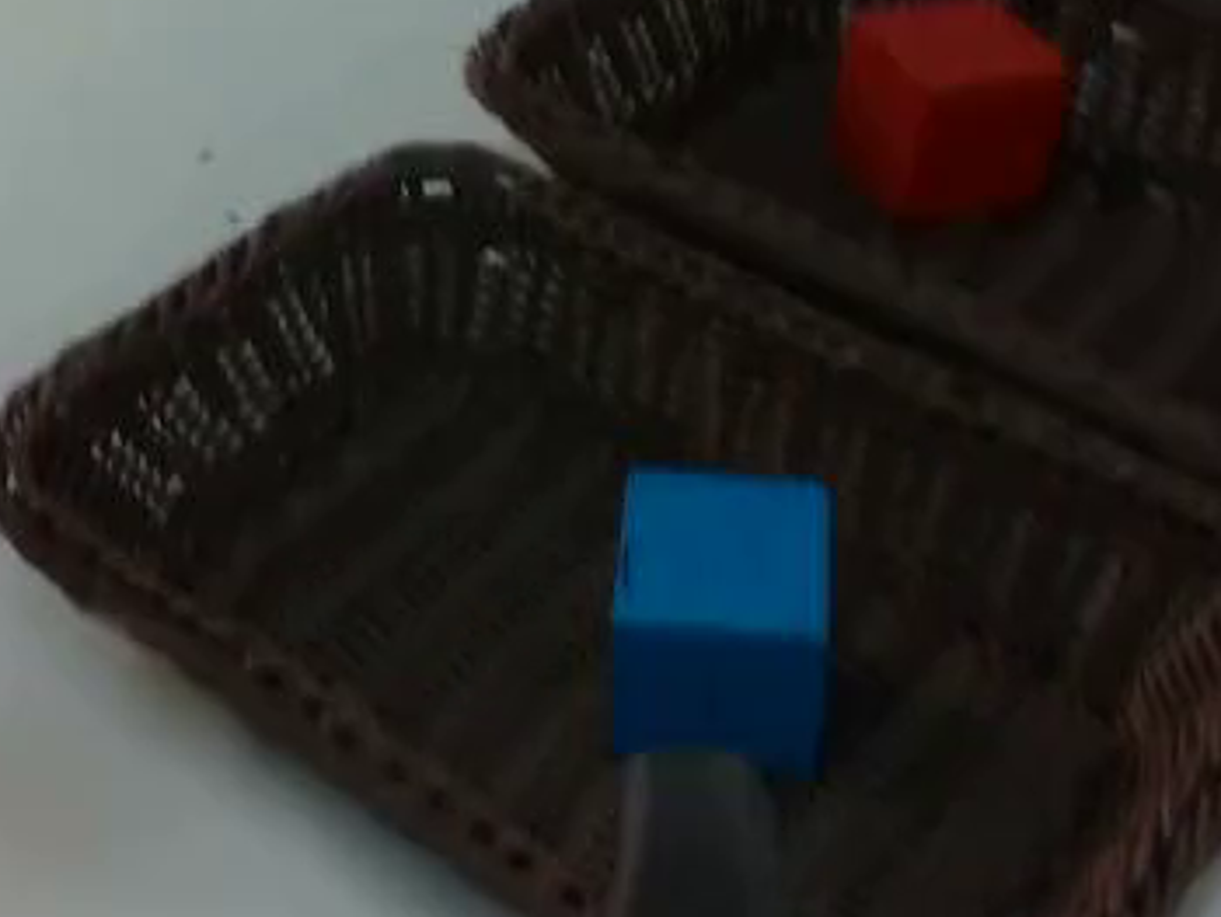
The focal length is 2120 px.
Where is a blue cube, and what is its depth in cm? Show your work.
Position in the image: (720, 601)
Edge pixels: (612, 614), (827, 629)
Span in the image = sqrt((827 - 612)**2 + (629 - 614)**2) = 216 px
Physical span ~ 4.8 cm
Depth = focal length * physical span / span in the image = 2120 * 4.8 / 216 = 47.1 cm
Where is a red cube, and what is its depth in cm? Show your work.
Position in the image: (947, 92)
Edge pixels: (835, 109), (1065, 109)
Span in the image = 1065 - 835 = 230 px
Physical span ~ 6.9 cm
Depth = focal length * physical span / span in the image = 2120 * 6.9 / 230 = 63.6 cm
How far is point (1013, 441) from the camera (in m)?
0.521
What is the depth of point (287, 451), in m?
0.590
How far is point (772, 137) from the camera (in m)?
0.699
